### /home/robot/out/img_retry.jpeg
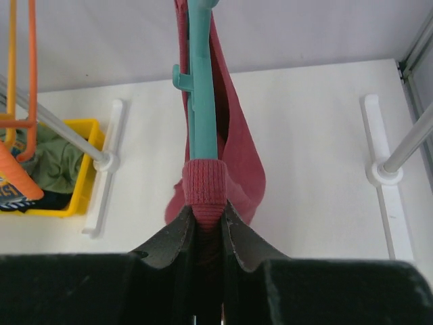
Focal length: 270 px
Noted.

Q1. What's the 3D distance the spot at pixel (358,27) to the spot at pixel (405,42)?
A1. That's roughly 0.127 m.

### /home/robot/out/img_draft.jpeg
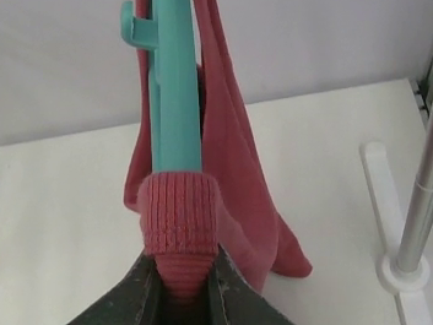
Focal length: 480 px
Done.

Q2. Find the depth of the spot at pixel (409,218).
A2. The camera is 0.451 m from the spot at pixel (409,218).

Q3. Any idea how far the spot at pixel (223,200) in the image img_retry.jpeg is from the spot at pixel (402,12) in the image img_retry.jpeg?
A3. About 0.661 m.

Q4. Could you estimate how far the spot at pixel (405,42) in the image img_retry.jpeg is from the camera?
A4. Depth: 0.603 m.

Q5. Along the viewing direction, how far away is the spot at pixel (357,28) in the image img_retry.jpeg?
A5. It's roughly 0.580 m from the lens.

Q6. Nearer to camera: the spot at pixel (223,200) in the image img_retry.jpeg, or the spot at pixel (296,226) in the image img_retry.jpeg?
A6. I'd say the spot at pixel (223,200) in the image img_retry.jpeg.

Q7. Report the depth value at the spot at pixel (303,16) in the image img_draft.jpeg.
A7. Its depth is about 0.645 m.

